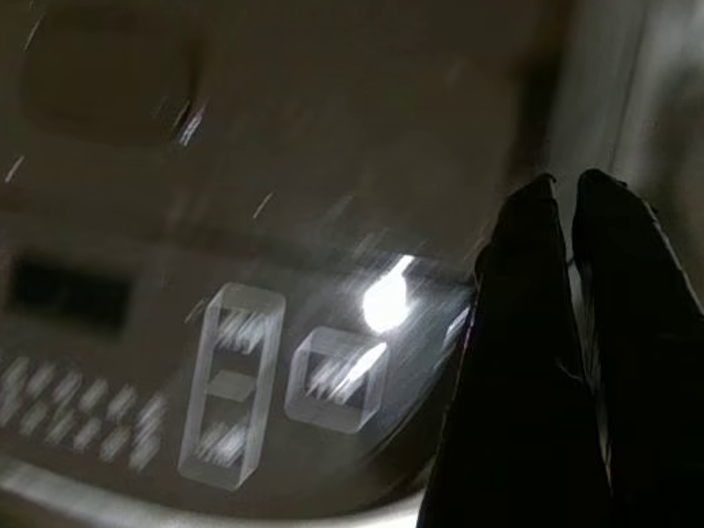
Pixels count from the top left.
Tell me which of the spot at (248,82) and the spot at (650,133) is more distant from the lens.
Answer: The spot at (650,133)
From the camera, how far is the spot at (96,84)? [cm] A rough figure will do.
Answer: 26 centimetres
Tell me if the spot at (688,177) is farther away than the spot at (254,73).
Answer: Yes
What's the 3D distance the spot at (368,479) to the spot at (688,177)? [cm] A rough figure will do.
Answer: 22 centimetres
